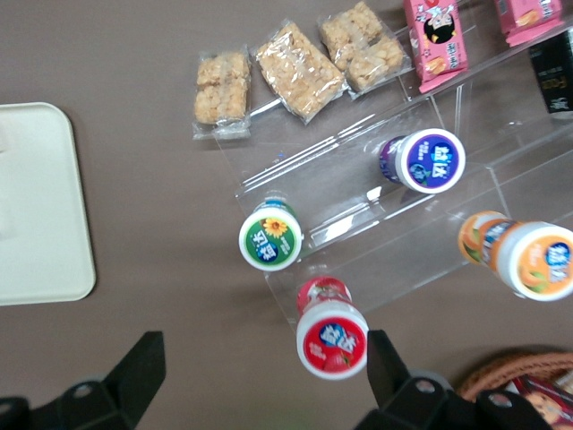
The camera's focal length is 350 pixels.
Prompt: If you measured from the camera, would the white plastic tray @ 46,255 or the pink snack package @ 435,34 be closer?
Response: pink snack package

